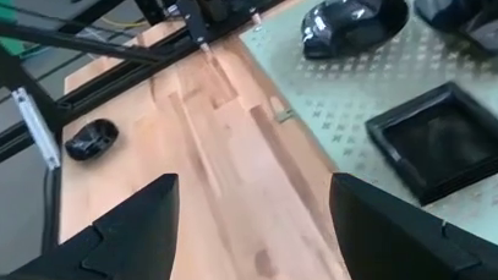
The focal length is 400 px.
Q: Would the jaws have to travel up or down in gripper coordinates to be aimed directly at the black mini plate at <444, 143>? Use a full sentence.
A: For pointing at the black mini plate at <444, 143>, the required vertical shift in the end effector's frame is down.
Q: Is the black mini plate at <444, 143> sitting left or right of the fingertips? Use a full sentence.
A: To bring the tool in line with the black mini plate at <444, 143>, nudge it right.
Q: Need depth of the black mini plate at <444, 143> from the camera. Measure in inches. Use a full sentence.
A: From where the picture was taken, the black mini plate at <444, 143> is about 9.2 in away.
